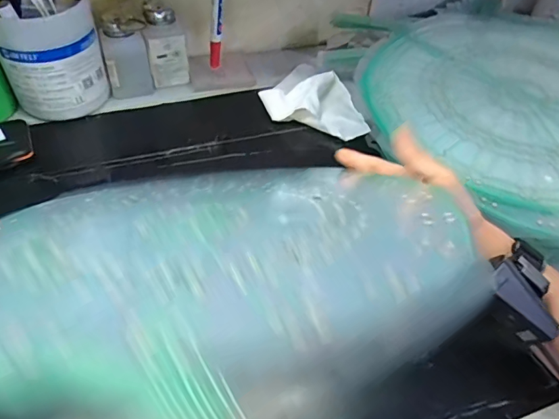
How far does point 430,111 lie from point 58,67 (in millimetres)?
431

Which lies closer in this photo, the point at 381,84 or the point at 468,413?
the point at 468,413

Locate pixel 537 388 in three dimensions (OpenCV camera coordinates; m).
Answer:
(0.216, 0.150, 0.377)

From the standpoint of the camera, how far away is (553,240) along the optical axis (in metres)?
0.41

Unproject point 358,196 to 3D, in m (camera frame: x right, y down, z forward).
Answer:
(0.059, -0.010, 0.335)

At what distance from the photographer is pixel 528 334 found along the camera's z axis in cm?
32.9

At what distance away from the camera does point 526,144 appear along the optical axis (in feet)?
1.54

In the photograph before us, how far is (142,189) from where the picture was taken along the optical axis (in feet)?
1.36

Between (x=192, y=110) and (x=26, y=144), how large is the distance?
22.1cm

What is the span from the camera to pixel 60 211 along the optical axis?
35.0 cm

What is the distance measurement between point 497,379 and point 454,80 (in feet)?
1.13

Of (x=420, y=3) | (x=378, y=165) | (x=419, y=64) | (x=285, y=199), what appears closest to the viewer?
(x=285, y=199)

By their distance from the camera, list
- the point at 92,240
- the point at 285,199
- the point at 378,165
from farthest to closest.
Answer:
the point at 378,165 > the point at 285,199 > the point at 92,240

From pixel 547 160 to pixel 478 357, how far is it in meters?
0.21

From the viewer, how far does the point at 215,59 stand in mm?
650

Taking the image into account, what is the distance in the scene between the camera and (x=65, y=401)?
0.932 ft

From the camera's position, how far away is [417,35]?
0.62m

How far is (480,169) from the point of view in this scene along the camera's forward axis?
448 mm

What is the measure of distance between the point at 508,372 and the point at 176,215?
0.31 metres

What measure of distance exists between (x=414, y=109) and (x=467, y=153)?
0.287ft

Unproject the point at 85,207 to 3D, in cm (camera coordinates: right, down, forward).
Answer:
(-15.4, -0.1, 35.8)

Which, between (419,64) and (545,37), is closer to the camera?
(419,64)

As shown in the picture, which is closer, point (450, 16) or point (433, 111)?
point (433, 111)
